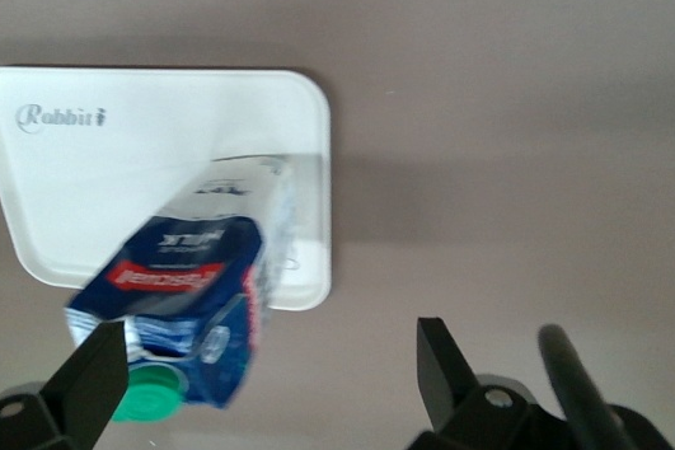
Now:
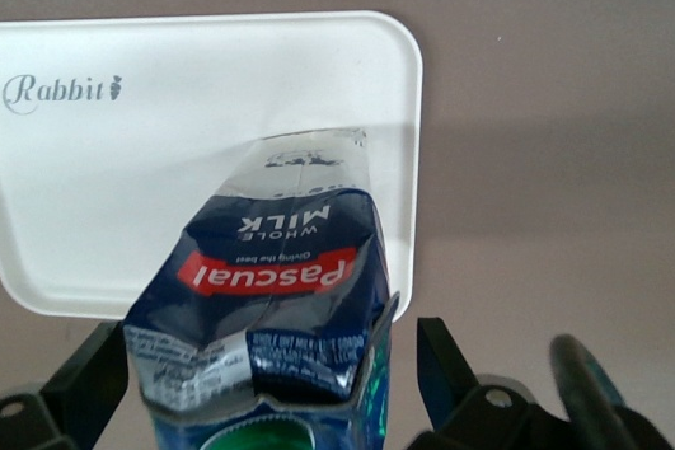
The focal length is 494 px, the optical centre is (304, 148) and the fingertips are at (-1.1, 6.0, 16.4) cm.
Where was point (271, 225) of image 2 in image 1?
[181, 241]
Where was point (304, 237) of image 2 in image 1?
[199, 252]
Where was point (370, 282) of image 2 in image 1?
[220, 287]
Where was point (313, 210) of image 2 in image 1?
[207, 232]
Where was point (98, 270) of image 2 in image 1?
[90, 253]
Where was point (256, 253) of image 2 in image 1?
[164, 262]
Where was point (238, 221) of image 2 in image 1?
[161, 237]
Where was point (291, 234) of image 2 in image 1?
[192, 249]
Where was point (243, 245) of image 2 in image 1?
[158, 256]
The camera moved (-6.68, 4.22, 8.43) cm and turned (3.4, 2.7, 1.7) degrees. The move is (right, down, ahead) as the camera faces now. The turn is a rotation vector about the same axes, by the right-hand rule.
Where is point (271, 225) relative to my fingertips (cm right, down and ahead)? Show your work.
Same point in image 1: (181, 241)
Lens distortion: small
Without the rotation = (181, 241) rotated by (-3.4, -2.7, -1.7) degrees = (157, 277)
Disparity in x = 157 - 271 = -114 px
Pixels from centre = 157 - 304 = -147 px
Depth = (focal length × move right - pixels from centre × move ahead) / disparity = (494 × (-6.68) - (-147) × 8.43) / (-114) = (-3299.92 - (-1239.21)) / (-114) = -2060.71 / (-114) = 18.1 cm
Right of the camera = (x - centre x) × depth / focal length = (271 - 304) × 18.1 / 494 = -1.2 cm
Down from the camera = (y - centre y) × depth / focal length = (225 - 148) × 18.1 / 494 = 2.8 cm
Offset = (right, down, depth) - fingertips = (-1.2, 2.8, 18.1) - (-1.1, 6.0, 16.4) = (-0.1, -3.2, 1.7) cm
If I closed now, would that point be between the fingertips? no
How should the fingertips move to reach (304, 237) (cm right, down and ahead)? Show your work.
Same point in image 1: (199, 252)
Lens distortion: small
Without the rotation = (199, 252) rotated by (-3.4, -2.7, -1.7) degrees = (176, 288)
Disparity in x = 176 - 304 = -128 px
Pixels from centre = 176 - 304 = -128 px
Depth = (focal length × move right - pixels from centre × move ahead) / disparity = (494 × (-6.68) - (-128) × 8.43) / (-128) = (-3299.92 - (-1079.04)) / (-128) = -2220.88 / (-128) = 17.4 cm
Right of the camera = (x - centre x) × depth / focal length = (304 - 304) × 17.4 / 494 = 0.0 cm
Down from the camera = (y - centre y) × depth / focal length = (237 - 148) × 17.4 / 494 = 3.1 cm
Offset = (right, down, depth) - fingertips = (0.0, 3.1, 17.4) - (-1.1, 6.0, 16.4) = (1.1, -2.9, 1.0) cm
If I closed now, would that point be between the fingertips? no
